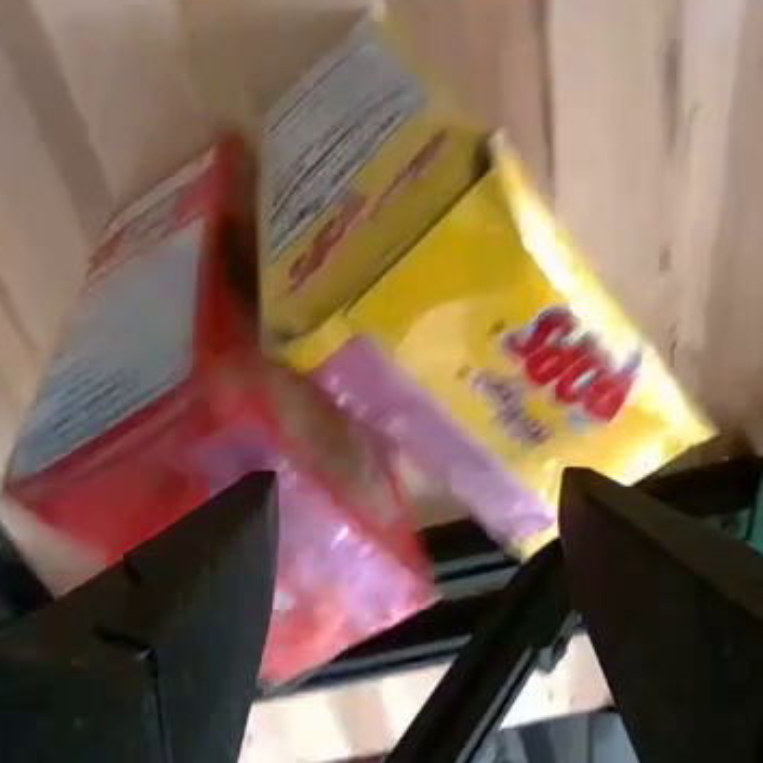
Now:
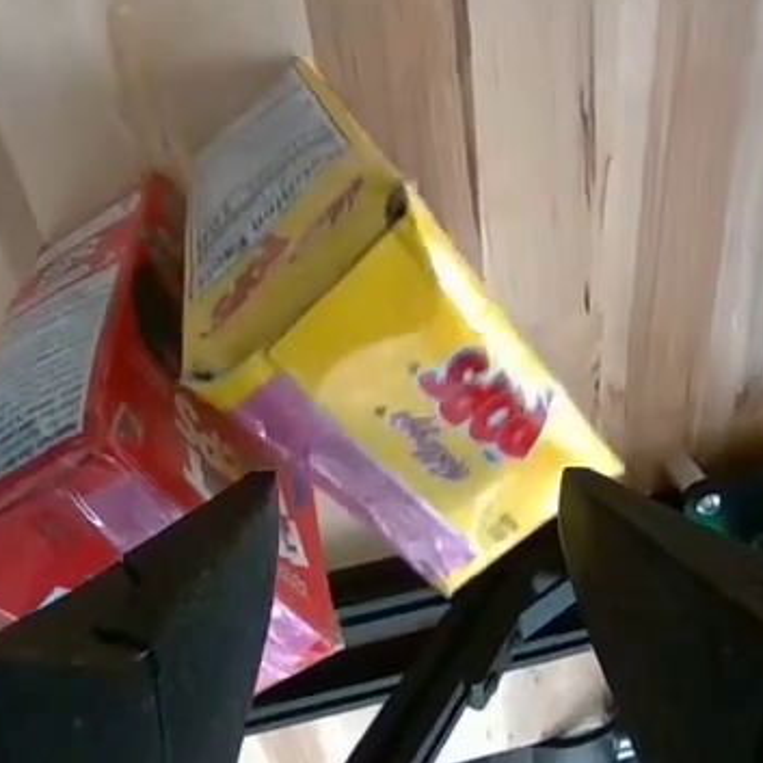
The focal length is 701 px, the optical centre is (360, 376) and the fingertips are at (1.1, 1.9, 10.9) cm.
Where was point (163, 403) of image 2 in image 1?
[256, 358]
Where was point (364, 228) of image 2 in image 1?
[447, 182]
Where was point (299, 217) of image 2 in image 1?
[379, 173]
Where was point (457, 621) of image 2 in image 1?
[523, 588]
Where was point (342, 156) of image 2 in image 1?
[423, 107]
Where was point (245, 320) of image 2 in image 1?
[323, 280]
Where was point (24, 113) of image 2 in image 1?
[94, 70]
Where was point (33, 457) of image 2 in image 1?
[134, 411]
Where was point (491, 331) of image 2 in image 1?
[579, 288]
